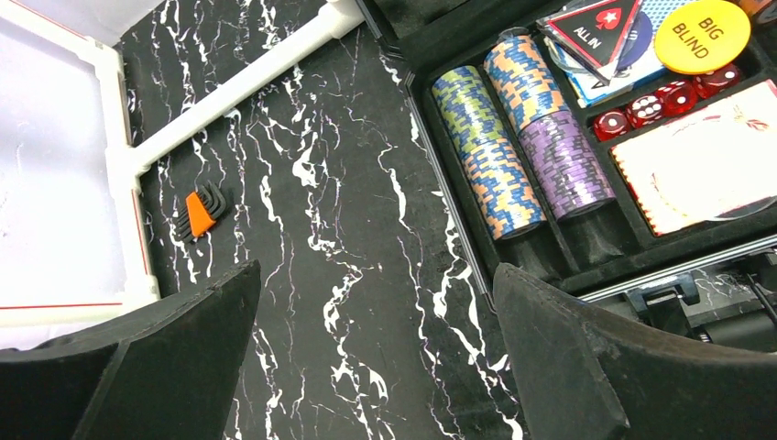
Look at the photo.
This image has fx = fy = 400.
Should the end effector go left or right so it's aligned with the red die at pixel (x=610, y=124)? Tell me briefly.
Right, that's it.
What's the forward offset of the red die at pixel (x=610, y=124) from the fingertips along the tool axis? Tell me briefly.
Something like 146 millimeters.
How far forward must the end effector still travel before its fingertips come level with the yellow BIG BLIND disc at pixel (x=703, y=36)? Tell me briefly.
Around 170 millimeters forward.
